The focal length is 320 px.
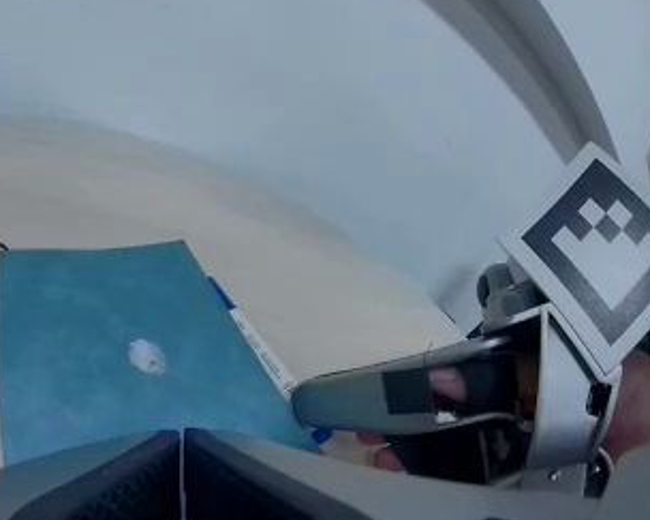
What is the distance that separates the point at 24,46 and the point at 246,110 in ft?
1.687

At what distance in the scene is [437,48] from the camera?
2.792 ft

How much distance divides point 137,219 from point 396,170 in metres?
0.837

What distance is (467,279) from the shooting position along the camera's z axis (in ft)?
4.860

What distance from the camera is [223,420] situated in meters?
0.152

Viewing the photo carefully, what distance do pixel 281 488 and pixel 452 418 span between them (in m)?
0.099

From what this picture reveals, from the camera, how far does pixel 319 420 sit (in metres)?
0.165

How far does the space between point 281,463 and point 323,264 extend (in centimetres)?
38.9

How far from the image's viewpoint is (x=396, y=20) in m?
0.762

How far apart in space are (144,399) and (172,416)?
1.7 centimetres

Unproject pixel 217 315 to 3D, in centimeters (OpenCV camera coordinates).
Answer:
(-7.2, 3.9, 21.4)

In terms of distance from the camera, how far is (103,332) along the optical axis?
14.7 centimetres

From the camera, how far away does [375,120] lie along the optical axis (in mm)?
879

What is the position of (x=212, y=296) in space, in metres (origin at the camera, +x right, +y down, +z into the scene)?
(-0.081, 0.027, 0.228)

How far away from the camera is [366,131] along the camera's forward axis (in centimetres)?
88.3

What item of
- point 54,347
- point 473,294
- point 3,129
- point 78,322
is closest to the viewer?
point 54,347

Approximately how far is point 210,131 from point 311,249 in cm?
41.3

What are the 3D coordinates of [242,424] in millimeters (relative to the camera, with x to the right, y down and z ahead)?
(-38, 88, 157)

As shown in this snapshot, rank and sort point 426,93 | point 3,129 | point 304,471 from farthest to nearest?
point 426,93 → point 3,129 → point 304,471

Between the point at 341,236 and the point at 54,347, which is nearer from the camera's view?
the point at 54,347

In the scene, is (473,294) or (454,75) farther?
(473,294)

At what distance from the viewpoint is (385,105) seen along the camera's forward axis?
869 millimetres

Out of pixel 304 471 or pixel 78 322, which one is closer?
pixel 304 471
